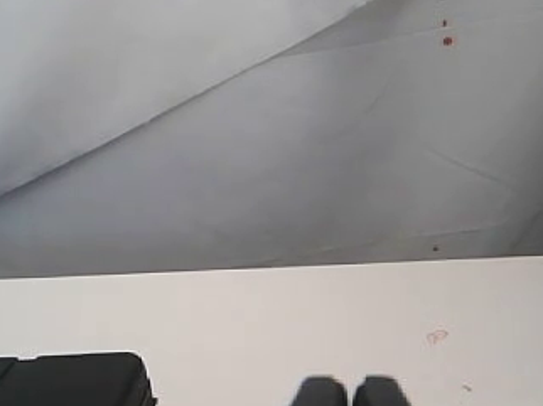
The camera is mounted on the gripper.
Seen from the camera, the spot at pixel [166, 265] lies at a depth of 104.5 centimeters.
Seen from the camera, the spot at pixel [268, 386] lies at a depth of 54.4 centimeters.
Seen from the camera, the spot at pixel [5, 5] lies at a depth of 92.8 centimeters.
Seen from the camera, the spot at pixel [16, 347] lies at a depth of 62.7 centimeters.
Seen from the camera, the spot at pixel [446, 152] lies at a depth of 96.4 centimeters.
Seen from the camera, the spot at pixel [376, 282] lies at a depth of 67.5 centimeters.
